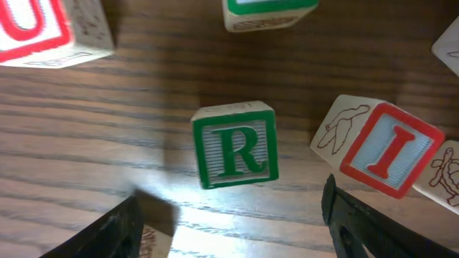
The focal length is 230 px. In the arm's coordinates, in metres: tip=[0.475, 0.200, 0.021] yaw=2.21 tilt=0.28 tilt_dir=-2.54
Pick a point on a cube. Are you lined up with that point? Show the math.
Cube: at (56, 36)
Spot straight below the gripper: (226, 187)
Gap right in the image ~ -0.056 m
Gap up in the image ~ 0.067 m
Image right, in the arm's axes = (cos(yaw), sin(yaw)) = (cos(2.21), sin(2.21)) = (-0.597, 0.803)
Image up, in the arm's axes = (-sin(yaw), cos(yaw)) = (-0.803, -0.597)
Move = gap right * image right + gap up * image up = -0.056 * (-0.597, 0.803) + 0.067 * (-0.803, -0.597) = (-0.020, -0.085) m
Target = tip + move = (0.475, 0.200) + (-0.020, -0.085) = (0.455, 0.115) m
Length of the move = sqrt((-0.020)**2 + (-0.085)**2) = 0.087 m
Lined up (within 0.02 m)? 0.087 >= 0.02, so no
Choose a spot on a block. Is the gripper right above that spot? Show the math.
Block: at (233, 126)
Spot straight below the gripper: (226, 187)
Gap right in the image ~ 0.002 m
Gap up in the image ~ 0.037 m
Image right, in the arm's axes = (cos(yaw), sin(yaw)) = (cos(2.21), sin(2.21)) = (-0.597, 0.803)
Image up, in the arm's axes = (-sin(yaw), cos(yaw)) = (-0.803, -0.597)
Move = gap right * image right + gap up * image up = 0.002 * (-0.597, 0.803) + 0.037 * (-0.803, -0.597) = (-0.031, -0.020) m
Target = tip + move = (0.475, 0.200) + (-0.031, -0.020) = (0.444, 0.180) m
Length of the move = sqrt((-0.031)**2 + (-0.020)**2) = 0.037 m
Lined up (within 0.02 m)? 0.037 >= 0.02, so no
